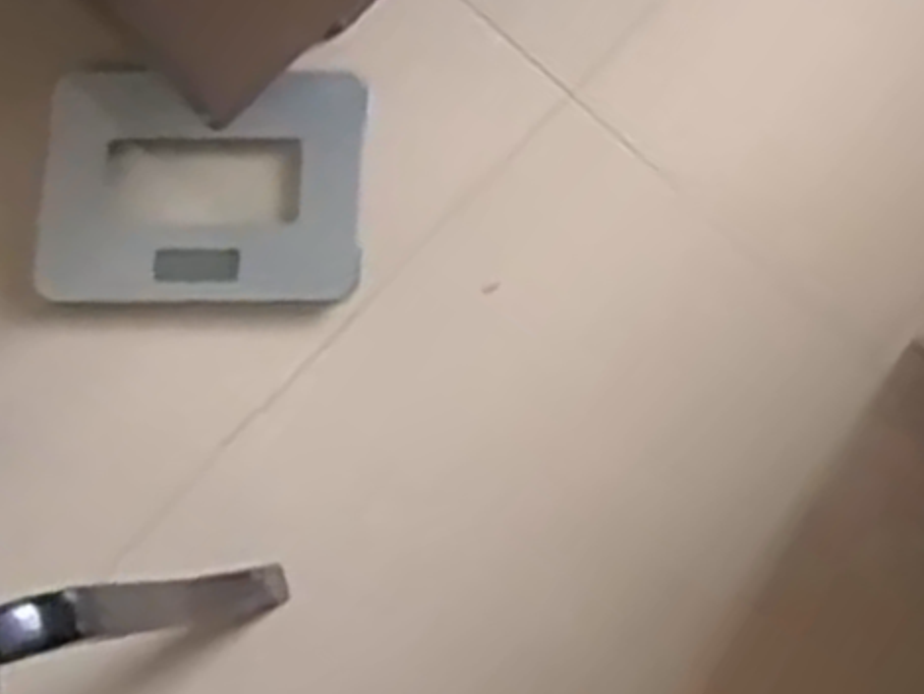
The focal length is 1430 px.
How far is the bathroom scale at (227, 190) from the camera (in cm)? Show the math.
Edge pixels: (38, 194), (362, 192)
Actual size ≈ 28.2 cm
Size in the image = √((362 - 38)² + (194 - 192)²) = 324 px
Depth = focal length · actual size / size in the image = 1430 · 28.2 / 324 = 124.5 cm
